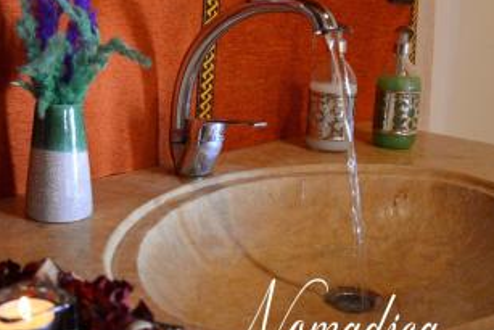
Quick check: width of the green glass bottle located at (x=398, y=99)? Roughly is fine. approx. 5 centimetres
Which is the closer of the two, the green and white vase located at (x=60, y=168) or the glass candle holder located at (x=28, y=316)? the glass candle holder
Which is farther away in this picture, the lit tealight candle located at (x=21, y=316) or the green glass bottle located at (x=398, y=99)? the green glass bottle
How long does the green and white vase located at (x=60, y=168) measure from end to end? Roughly is fine. approx. 10 centimetres
Whats the length of the green glass bottle located at (x=398, y=99)
Roughly is fine. approx. 16 centimetres
What distance is there between the green and white vase located at (x=60, y=168) and the green glass bottle located at (x=398, y=99)? Roughly is fine. approx. 49 centimetres
